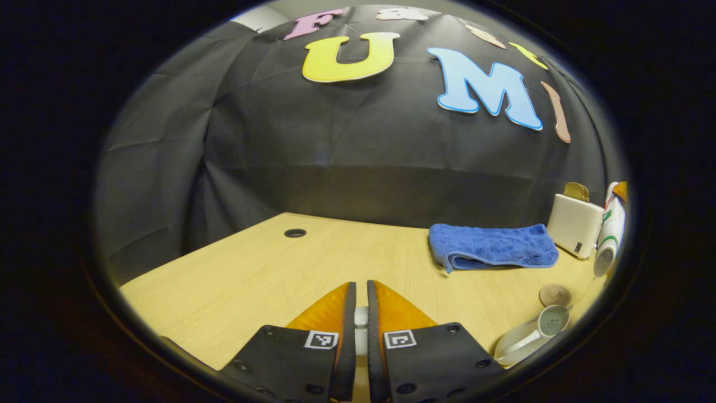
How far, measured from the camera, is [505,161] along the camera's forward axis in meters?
0.356

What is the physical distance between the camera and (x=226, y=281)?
0.194 meters

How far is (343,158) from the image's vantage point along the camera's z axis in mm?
470

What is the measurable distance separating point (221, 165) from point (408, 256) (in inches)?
26.94

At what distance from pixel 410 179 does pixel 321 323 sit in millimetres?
427

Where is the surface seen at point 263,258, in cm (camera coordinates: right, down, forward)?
(-17.9, 11.5, 28.3)

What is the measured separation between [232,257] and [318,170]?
1.144 ft

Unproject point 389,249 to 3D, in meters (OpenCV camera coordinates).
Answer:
(0.066, 0.109, 0.363)

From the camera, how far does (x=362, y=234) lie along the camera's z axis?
17.43 inches

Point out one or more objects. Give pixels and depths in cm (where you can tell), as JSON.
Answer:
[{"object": "black cloth wall", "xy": [312, 139], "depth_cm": 47.4}, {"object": "cream box", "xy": [575, 225]}]

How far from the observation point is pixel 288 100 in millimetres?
446

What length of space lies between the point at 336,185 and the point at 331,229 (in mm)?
144

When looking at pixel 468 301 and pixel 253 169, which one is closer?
pixel 468 301

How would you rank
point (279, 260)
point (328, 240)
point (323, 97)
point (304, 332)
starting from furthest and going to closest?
1. point (323, 97)
2. point (328, 240)
3. point (279, 260)
4. point (304, 332)

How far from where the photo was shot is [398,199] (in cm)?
47.0

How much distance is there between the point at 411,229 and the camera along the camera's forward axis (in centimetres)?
47.3

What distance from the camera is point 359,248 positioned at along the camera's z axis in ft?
1.197
